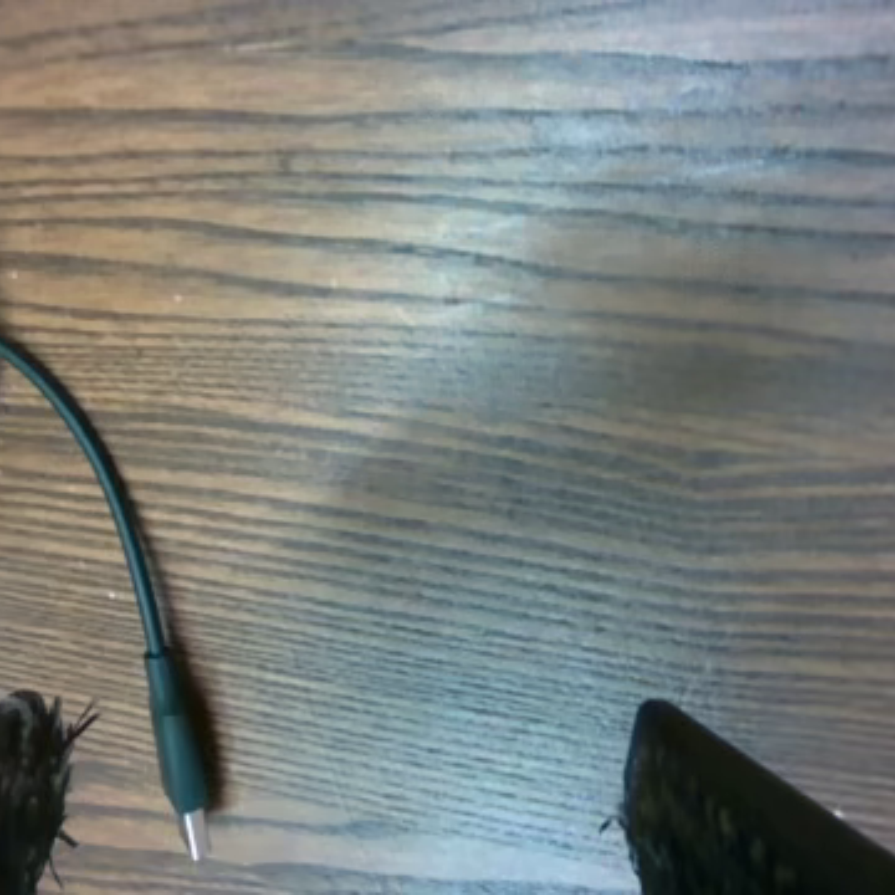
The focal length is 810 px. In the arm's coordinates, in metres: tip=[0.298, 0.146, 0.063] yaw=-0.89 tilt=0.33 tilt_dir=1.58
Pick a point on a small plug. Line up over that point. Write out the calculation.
Small plug: at (182, 771)
Where the gripper would land: (454, 536)
Offset right in the image ≈ -0.062 m
Offset up in the image ≈ -0.063 m
Image right, in the arm's axes = (cos(yaw), sin(yaw)) = (cos(-0.89), sin(-0.89)) = (0.629, -0.777)
Image up, in the arm's axes = (-sin(yaw), cos(yaw)) = (0.777, 0.629)
Move = offset right × image right + offset up × image up = -0.062 × (0.629, -0.777) + (-0.063) × (0.777, 0.629) = (-0.088, 0.009) m
New position = tip + move = (0.298, 0.146) + (-0.088, 0.009) = (0.210, 0.155) m
Distance to move = √((-0.088)² + 0.009²) = 0.088 m
Lined up already (within 0.02 m)? 0.088 ≥ 0.02, so no
